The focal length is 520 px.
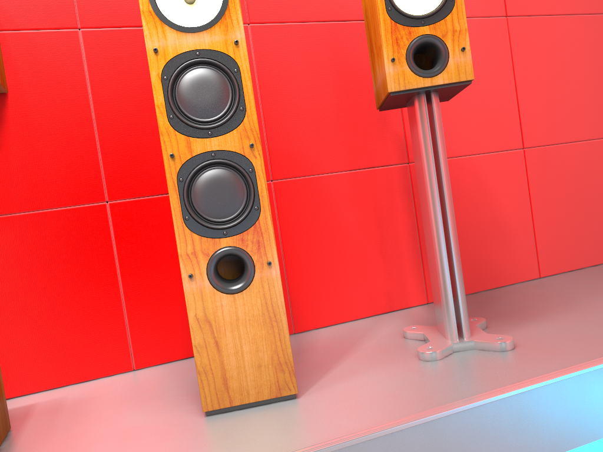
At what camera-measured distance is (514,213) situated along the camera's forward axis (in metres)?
1.97

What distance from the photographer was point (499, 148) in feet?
6.39

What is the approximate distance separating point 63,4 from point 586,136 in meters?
1.93

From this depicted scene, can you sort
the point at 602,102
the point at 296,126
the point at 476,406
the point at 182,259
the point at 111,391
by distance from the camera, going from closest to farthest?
the point at 476,406 → the point at 182,259 → the point at 111,391 → the point at 296,126 → the point at 602,102

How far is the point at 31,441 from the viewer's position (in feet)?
3.61

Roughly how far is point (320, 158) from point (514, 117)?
2.64 feet

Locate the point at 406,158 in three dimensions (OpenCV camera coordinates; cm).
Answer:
(36, -24, 182)

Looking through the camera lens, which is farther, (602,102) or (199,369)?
(602,102)

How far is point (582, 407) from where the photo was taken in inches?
41.3

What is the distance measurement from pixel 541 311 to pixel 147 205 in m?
1.20

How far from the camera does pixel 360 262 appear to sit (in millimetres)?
1764

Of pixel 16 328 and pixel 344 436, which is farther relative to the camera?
pixel 16 328

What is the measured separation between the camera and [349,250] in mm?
1752

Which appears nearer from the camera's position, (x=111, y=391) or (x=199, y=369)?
(x=199, y=369)

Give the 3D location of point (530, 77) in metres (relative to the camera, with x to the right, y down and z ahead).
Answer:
(0.87, -0.57, 1.99)

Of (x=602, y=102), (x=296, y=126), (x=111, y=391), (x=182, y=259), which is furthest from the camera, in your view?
(x=602, y=102)

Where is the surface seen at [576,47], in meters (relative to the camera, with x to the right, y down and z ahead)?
(1.09, -0.71, 2.07)

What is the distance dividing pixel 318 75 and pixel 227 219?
0.82 m

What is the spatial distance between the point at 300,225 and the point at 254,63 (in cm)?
54

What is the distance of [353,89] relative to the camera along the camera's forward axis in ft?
5.78

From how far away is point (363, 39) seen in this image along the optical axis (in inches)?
69.8

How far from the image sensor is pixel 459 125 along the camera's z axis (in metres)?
1.89

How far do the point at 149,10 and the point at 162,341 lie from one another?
0.93m
